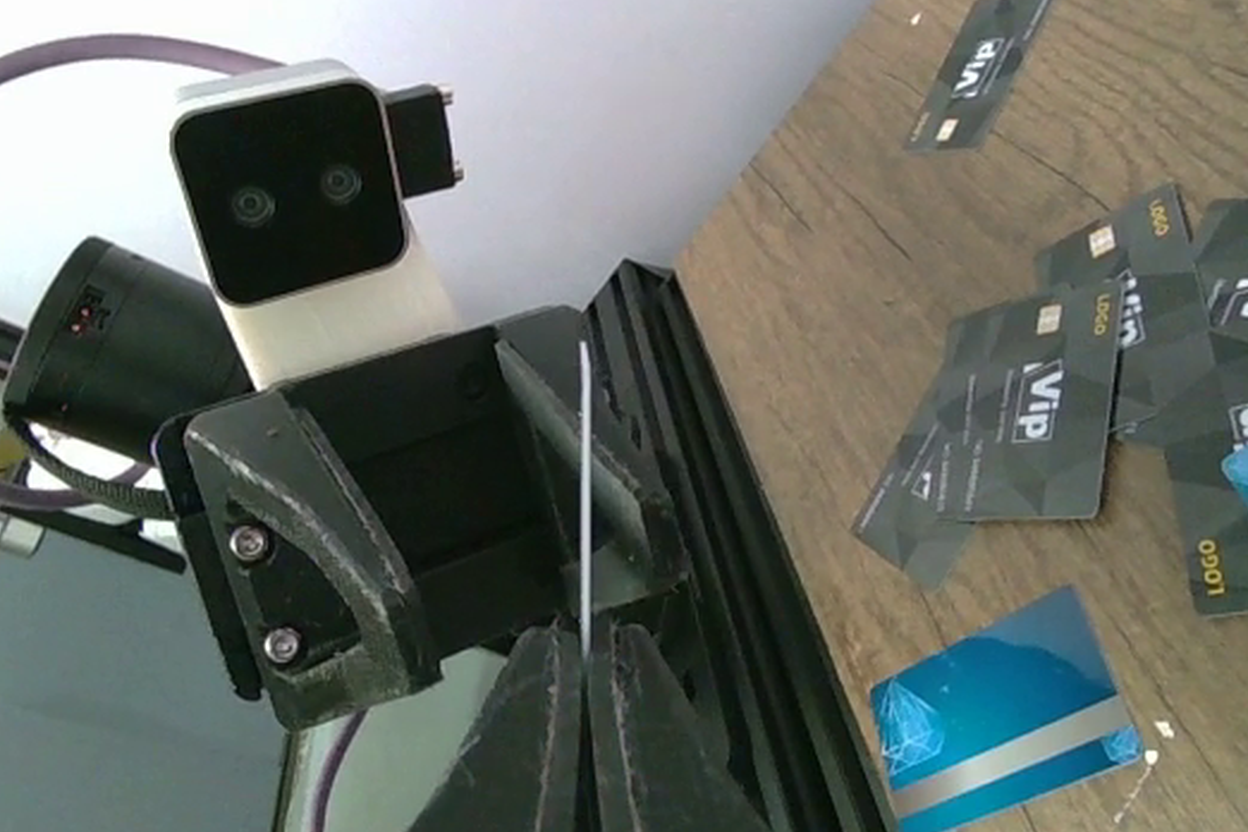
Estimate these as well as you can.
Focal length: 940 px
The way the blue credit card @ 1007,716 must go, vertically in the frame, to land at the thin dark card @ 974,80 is up.
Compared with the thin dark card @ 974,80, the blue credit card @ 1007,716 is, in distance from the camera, closer.
